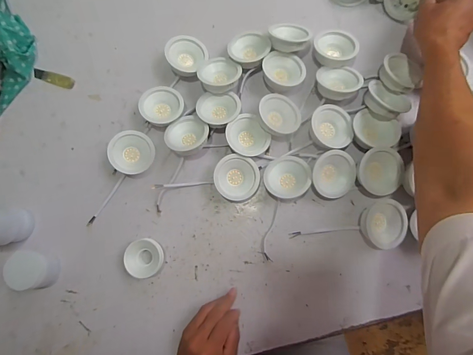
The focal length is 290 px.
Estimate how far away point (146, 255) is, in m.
0.44
